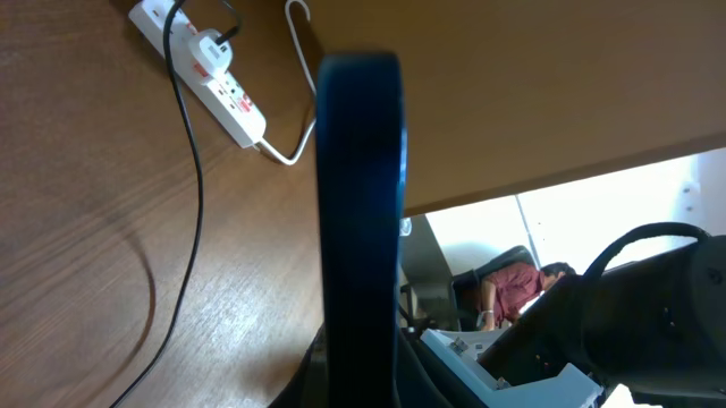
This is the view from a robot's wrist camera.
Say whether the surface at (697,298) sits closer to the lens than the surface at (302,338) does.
yep
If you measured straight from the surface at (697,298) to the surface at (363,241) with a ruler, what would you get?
around 13.3 cm
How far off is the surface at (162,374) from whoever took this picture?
around 34.3 cm
